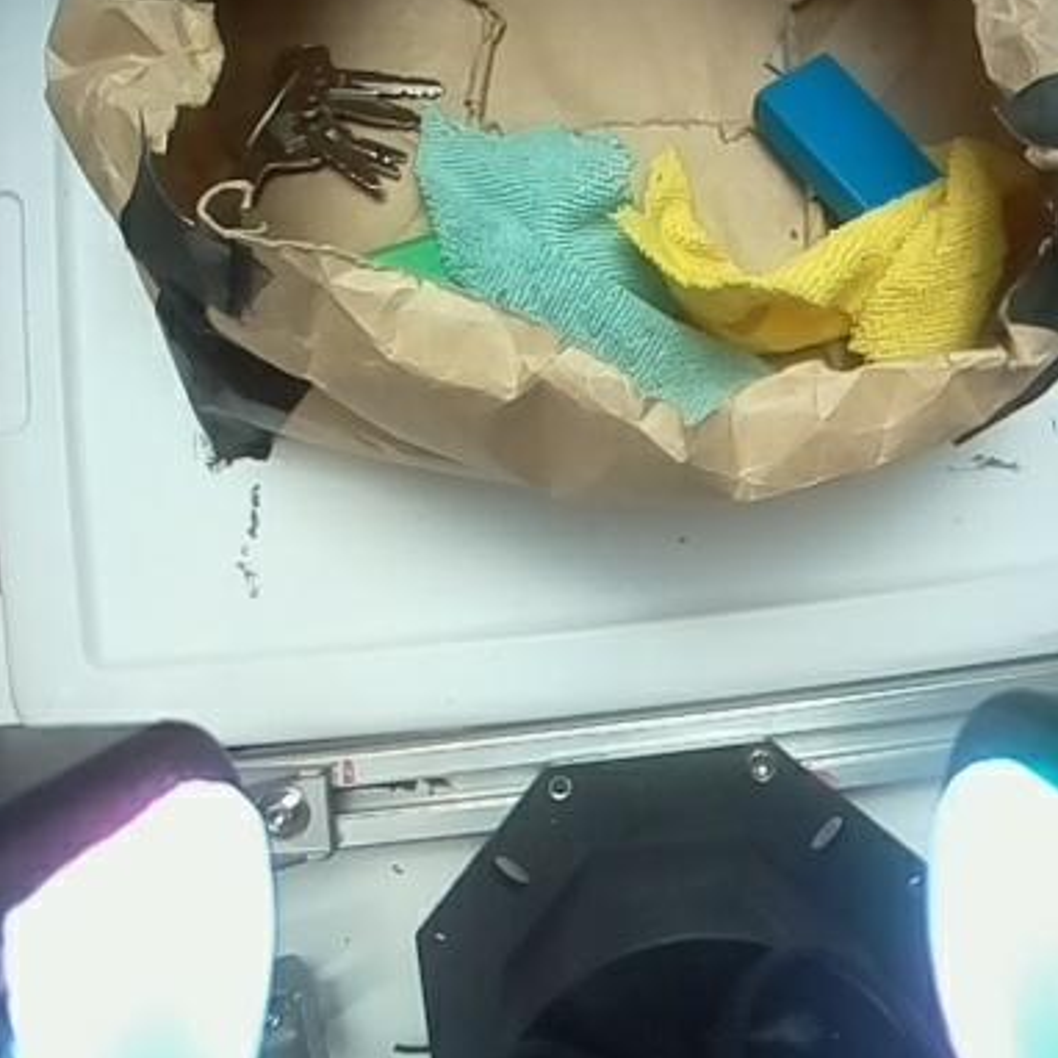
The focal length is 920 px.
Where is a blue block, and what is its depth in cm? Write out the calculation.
Location: (829, 131)
Opposite edges: (802, 177), (879, 106)
Size in pixels = √((879 − 802)² + (177 − 106)²) = 105 px
Physical size ≈ 3.3 cm
Depth = focal length × physical size ÷ size in pixels = 920 × 3.3 ÷ 105 = 28.9 cm
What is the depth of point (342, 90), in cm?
30.3
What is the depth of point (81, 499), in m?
0.287
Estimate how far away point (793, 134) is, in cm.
27.9
